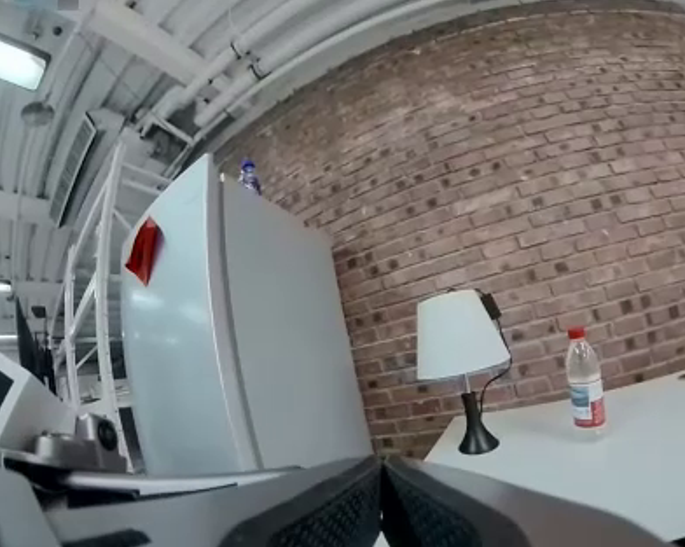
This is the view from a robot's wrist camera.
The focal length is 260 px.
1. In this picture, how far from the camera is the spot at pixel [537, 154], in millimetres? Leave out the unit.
803
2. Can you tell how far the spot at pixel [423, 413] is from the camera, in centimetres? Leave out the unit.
81.9
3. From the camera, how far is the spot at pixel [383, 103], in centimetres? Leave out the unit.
117.4
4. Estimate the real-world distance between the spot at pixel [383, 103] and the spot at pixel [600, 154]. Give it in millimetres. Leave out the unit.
940
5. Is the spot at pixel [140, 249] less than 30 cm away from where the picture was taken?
nope
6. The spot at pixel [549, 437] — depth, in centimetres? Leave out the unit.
39.7
